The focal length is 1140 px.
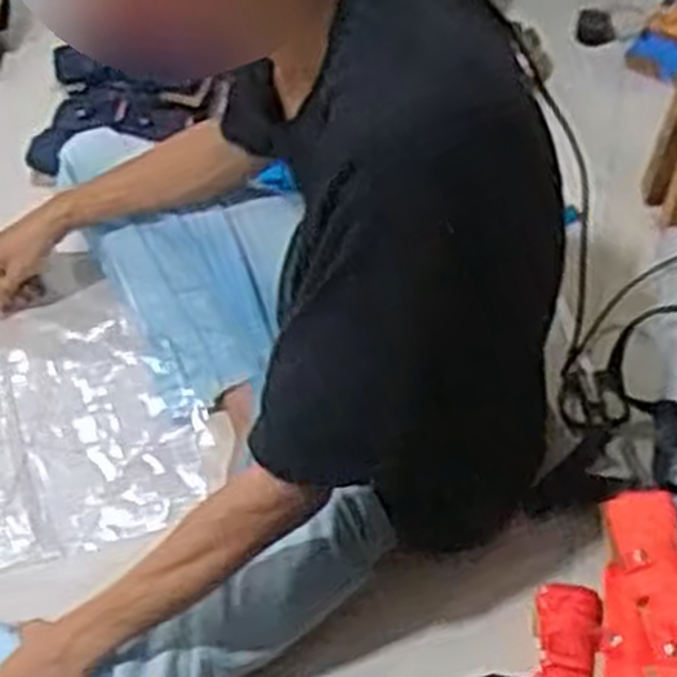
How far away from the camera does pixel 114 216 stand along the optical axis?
51.47 inches

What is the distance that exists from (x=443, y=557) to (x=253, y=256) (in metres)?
0.390

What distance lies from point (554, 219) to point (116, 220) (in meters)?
0.553

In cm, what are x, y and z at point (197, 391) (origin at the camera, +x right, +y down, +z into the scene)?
(-15.7, 6.0, 126.8)

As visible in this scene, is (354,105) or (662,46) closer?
(354,105)

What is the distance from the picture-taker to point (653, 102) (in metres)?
1.669

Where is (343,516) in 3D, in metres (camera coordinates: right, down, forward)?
(0.005, 0.163, 1.036)

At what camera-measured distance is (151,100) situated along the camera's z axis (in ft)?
4.738

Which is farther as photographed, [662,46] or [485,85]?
[662,46]

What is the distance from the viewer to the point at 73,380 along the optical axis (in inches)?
50.34

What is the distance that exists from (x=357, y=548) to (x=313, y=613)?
7.4cm

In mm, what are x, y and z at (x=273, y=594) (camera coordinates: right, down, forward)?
(-60, 234, 1022)

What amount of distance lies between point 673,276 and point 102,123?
0.700 meters

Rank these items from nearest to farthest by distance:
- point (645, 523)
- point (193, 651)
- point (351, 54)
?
point (351, 54) < point (193, 651) < point (645, 523)

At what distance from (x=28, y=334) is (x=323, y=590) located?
52.0 centimetres

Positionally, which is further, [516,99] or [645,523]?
[645,523]

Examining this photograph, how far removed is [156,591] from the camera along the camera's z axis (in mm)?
937

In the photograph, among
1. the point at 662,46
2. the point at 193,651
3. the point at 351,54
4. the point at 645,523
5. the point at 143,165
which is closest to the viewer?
the point at 351,54

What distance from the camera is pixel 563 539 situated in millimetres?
1153

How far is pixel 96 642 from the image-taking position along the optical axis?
957mm

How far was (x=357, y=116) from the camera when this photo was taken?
847 mm

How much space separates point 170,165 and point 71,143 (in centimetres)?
20.4

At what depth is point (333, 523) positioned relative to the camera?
103.5cm
